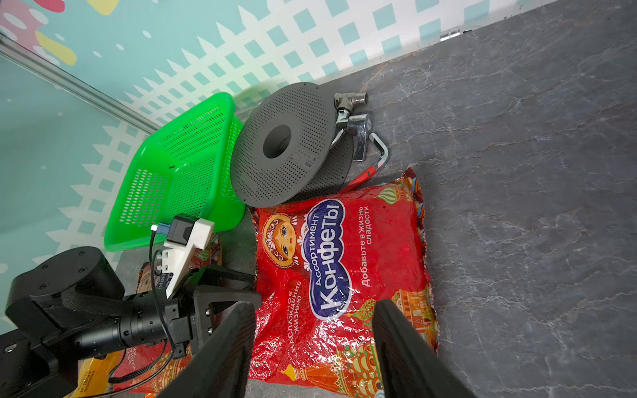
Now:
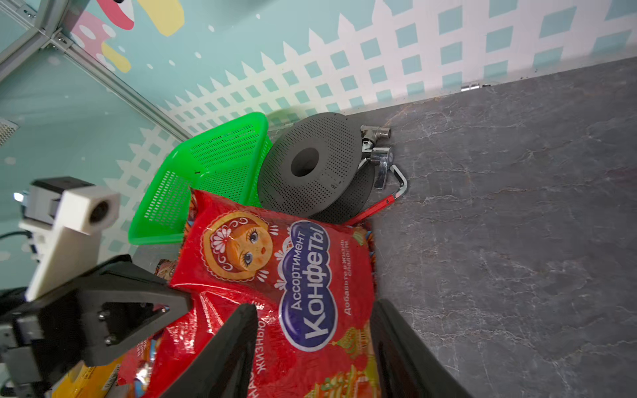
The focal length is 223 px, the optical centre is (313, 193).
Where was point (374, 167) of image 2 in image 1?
[352, 138]
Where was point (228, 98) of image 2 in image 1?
[191, 80]
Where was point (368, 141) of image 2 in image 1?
[344, 110]
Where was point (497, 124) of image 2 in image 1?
[480, 73]
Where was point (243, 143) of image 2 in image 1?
[213, 129]
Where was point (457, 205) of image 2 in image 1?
[442, 169]
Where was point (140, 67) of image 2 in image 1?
[87, 57]
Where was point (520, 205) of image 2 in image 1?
[509, 160]
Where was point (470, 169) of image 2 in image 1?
[453, 127]
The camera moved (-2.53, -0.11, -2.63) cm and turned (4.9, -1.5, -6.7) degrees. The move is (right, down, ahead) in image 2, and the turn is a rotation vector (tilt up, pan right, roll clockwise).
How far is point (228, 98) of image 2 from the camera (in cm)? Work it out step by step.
In image 1: (191, 80)
Lens distortion: small, but non-square pixels can throw off triangulation
Estimated depth ≈ 59.9 cm
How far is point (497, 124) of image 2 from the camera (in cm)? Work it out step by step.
In image 1: (480, 73)
Lens distortion: small, but non-square pixels can throw off triangulation
Estimated depth ≈ 31.2 cm
